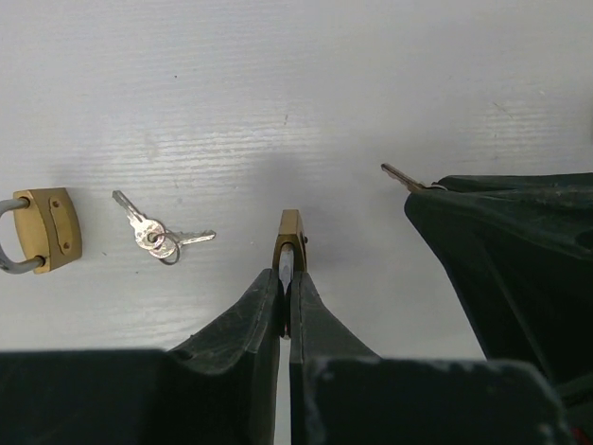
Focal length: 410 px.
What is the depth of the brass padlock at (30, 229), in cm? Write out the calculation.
Real span ≈ 3.6 cm
Endpoints: (25, 190), (37, 272)
Apparent span = √((37 - 25)² + (272 - 190)²) = 83 px
Depth = focal length · real span / apparent span = 410 · 3.6 / 83 = 17.8 cm
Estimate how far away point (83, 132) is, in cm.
20.1
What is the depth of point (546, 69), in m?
0.214
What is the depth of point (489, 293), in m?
0.132
